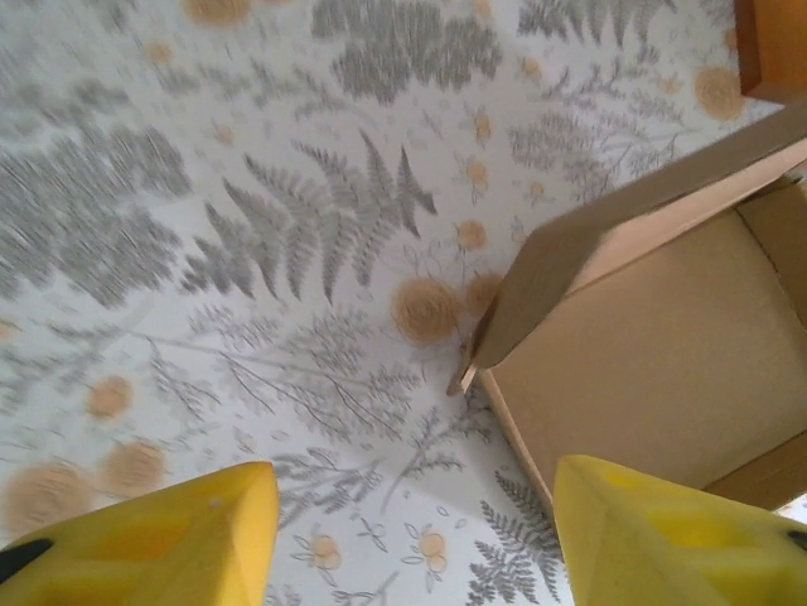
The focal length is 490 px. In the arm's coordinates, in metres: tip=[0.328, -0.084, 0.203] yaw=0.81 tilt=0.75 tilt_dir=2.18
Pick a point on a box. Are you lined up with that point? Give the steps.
Box: pixel (639, 337)
Going straight down, the gripper lands at: (355, 458)
Gap right in the picture ≈ 0.174 m
Gap up in the picture ≈ 0.069 m
Picture right, in the arm's axes = (cos(yaw), sin(yaw)) = (cos(0.81), sin(0.81)) = (0.689, 0.724)
Picture up, in the arm's axes = (-sin(yaw), cos(yaw)) = (-0.724, 0.689)
Move = gap right × picture right + gap up × picture up = 0.174 × (0.689, 0.724) + 0.069 × (-0.724, 0.689) = (0.070, 0.174) m
Target = tip + move = (0.328, -0.084) + (0.070, 0.174) = (0.398, 0.090) m
Distance to move = √(0.070² + 0.174²) = 0.188 m
Lined up (within 0.02 m)? 0.188 ≥ 0.02, so no
